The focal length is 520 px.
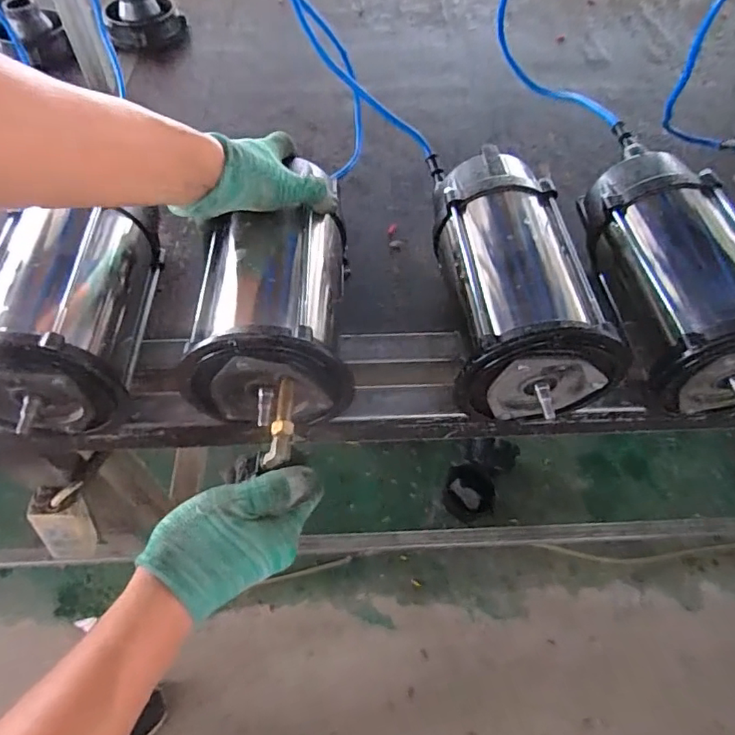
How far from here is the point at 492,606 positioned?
1170 mm

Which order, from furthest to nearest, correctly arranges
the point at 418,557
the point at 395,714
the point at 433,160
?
the point at 418,557 → the point at 395,714 → the point at 433,160

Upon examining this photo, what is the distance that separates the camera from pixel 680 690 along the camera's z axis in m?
1.099

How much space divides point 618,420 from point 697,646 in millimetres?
975

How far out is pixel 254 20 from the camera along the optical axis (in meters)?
0.952

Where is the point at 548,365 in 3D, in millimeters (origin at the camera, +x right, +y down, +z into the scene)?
(144, -2, 411)

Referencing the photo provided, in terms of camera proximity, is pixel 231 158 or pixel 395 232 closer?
pixel 231 158

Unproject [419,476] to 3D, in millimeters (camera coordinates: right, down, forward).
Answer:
(136, 283, 1341)

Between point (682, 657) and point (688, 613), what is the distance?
0.319ft

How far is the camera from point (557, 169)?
72.2 centimetres

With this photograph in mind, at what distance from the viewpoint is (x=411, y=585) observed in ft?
3.920

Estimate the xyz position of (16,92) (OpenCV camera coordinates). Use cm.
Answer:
(-19.4, -15.2, 28.7)

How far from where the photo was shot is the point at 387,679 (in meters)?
1.096

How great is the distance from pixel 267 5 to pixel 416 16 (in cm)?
28.6

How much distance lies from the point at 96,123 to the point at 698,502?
4.959 ft

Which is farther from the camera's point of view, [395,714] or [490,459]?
[490,459]

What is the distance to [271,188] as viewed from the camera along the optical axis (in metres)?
0.437

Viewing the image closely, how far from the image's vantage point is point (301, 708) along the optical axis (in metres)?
1.054

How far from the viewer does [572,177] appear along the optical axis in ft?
2.333

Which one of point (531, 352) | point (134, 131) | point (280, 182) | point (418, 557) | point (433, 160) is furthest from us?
point (418, 557)

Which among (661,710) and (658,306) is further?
(661,710)

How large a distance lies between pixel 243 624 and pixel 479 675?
0.521m

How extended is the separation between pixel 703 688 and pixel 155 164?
141.7cm
